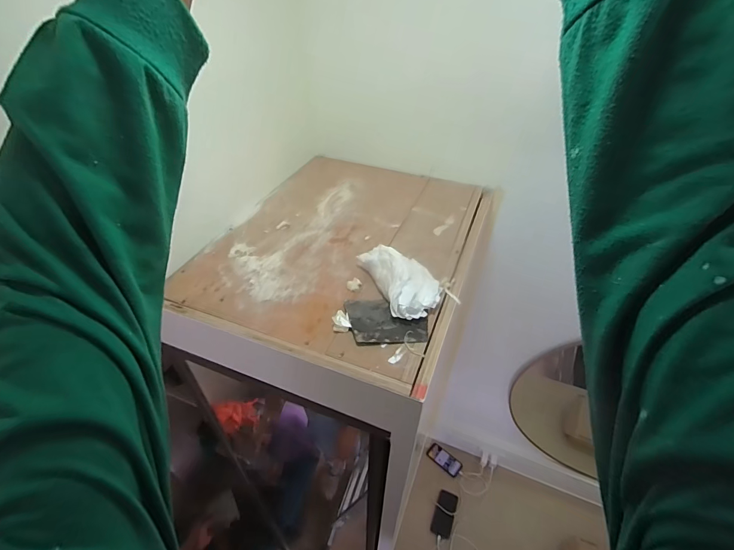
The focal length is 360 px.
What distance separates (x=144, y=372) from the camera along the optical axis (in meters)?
0.229

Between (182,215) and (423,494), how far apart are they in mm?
1521

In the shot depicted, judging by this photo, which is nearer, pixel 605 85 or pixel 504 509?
pixel 605 85

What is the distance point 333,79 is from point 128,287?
82.7 centimetres

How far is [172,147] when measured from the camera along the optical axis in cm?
25.4

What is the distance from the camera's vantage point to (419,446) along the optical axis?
1702 mm

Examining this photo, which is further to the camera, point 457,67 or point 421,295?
point 457,67

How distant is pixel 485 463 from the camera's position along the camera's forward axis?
167.6 cm

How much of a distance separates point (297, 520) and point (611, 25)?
2279 millimetres

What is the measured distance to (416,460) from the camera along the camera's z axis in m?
1.686

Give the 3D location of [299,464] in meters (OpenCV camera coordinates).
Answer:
(-0.365, 1.026, 1.976)

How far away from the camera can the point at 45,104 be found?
19.8 cm

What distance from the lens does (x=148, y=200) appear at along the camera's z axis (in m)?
0.242

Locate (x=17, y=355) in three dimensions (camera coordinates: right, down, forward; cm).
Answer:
(-18.1, 4.2, 18.9)

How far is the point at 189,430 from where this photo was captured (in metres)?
1.609

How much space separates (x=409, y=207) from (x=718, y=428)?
0.752 m

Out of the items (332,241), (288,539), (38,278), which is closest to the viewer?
(38,278)

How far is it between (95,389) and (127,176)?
0.421ft

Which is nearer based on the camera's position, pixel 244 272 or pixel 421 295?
pixel 421 295

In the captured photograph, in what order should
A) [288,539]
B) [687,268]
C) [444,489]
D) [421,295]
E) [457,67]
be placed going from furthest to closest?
[288,539] → [444,489] → [457,67] → [421,295] → [687,268]

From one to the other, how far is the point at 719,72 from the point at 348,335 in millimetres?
499

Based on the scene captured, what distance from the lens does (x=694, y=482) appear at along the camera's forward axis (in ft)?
0.513

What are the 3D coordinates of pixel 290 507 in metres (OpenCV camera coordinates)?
(-0.399, 1.219, 1.908)
